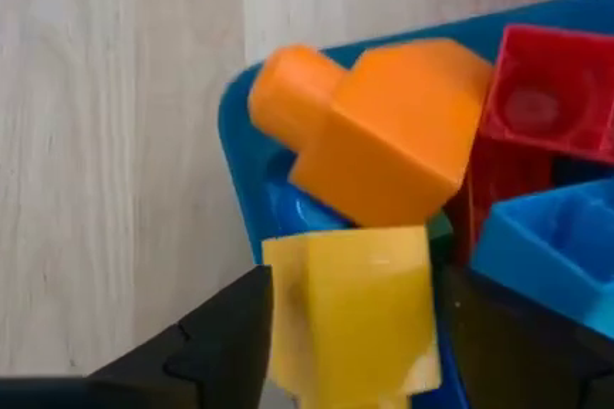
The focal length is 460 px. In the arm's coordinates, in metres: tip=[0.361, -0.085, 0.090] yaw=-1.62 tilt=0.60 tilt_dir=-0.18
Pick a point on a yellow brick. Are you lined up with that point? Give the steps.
Yellow brick: pixel (356, 318)
Where the gripper would land, going straight down: (356, 283)
Error right in the picture ≈ -0.002 m
Error up in the picture ≈ -0.008 m
Picture right, in the arm's axes = (cos(yaw), sin(yaw)) = (cos(-1.62), sin(-1.62)) = (-0.049, -0.999)
Picture up, in the arm's axes = (-sin(yaw), cos(yaw)) = (0.999, -0.049)
Move = error right · picture right + error up · picture up = -0.002 · (-0.049, -0.999) + (-0.008) · (0.999, -0.049) = (-0.008, 0.002) m
Goal = tip + move = (0.361, -0.085) + (-0.008, 0.002) = (0.353, -0.083) m
Length of the move = √((-0.008)² + 0.002²) = 0.008 m
Lined up (within 0.02 m)? 0.008 < 0.02, so yes
